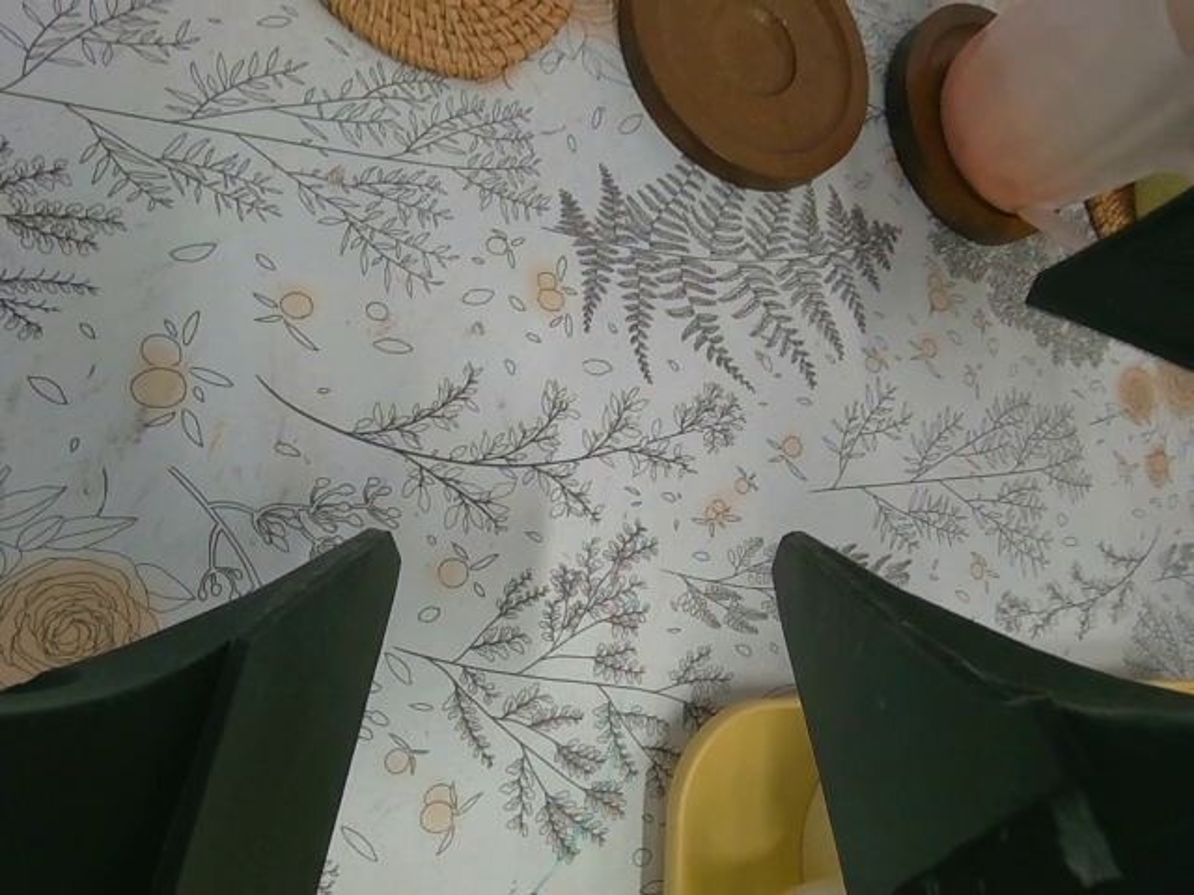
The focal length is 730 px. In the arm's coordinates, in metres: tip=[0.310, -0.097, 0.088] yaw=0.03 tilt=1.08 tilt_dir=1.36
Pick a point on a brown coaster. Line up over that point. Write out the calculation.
Brown coaster: pixel (752, 84)
Where the gripper would land: (480, 555)
Offset right in the image ~ 0.098 m
Offset up in the image ~ 0.179 m
Image right, in the arm's axes = (cos(yaw), sin(yaw)) = (cos(0.03), sin(0.03)) = (1.000, 0.030)
Image up, in the arm's axes = (-sin(yaw), cos(yaw)) = (-0.030, 1.000)
Move = offset right * image right + offset up * image up = 0.098 * (1.000, 0.030) + 0.179 * (-0.030, 1.000) = (0.093, 0.182) m
New position = tip + move = (0.310, -0.097) + (0.093, 0.182) = (0.403, 0.085) m
Distance to move = sqrt(0.093**2 + 0.182**2) = 0.204 m
Lined up to begin with (within 0.02 m)? 0.204 >= 0.02, so no
